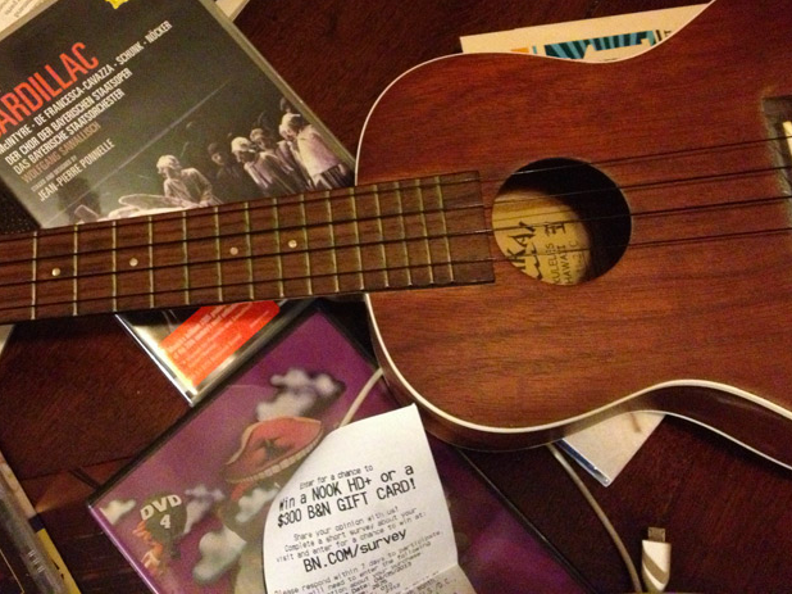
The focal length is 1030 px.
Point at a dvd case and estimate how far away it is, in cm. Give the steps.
Location: (141, 128)
Opposite edges: (41, 5), (287, 309)
Size in pixels = sqrt((287 - 41)^2 + (309 - 5)^2) = 391 px
True size ≈ 17.7 cm
Distance from the camera = focal length * true size / size in pixels = 1030 * 17.7 / 391 = 46.6 cm
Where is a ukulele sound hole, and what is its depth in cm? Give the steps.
Location: (561, 221)
Opposite edges: (492, 205), (629, 237)
Size in pixels = sqrt((629 - 492)^2 + (237 - 205)^2) = 141 px
True size ≈ 6.4 cm
Distance from the camera = focal length * true size / size in pixels = 1030 * 6.4 / 141 = 46.8 cm
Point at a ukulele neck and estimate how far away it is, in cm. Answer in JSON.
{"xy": [177, 261], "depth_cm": 43.0}
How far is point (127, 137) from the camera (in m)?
0.468
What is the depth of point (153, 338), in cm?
45.9
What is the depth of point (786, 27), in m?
0.441
